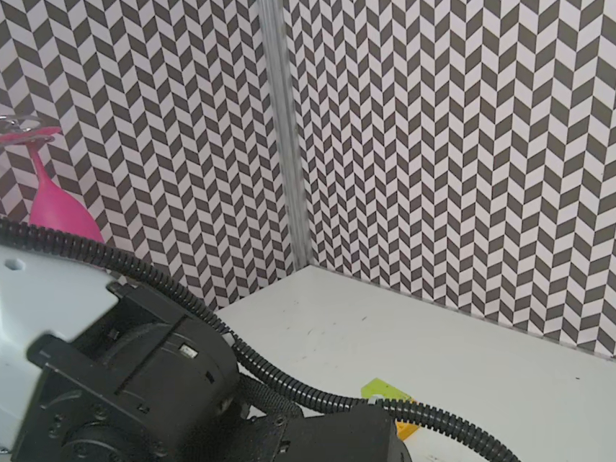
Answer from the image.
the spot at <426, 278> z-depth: 77 centimetres.
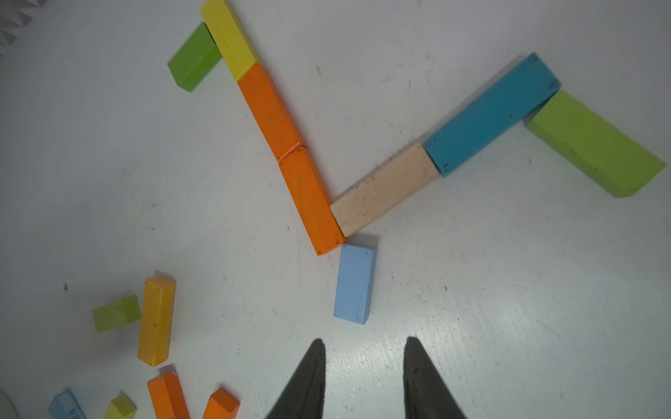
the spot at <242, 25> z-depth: 24 centimetres.
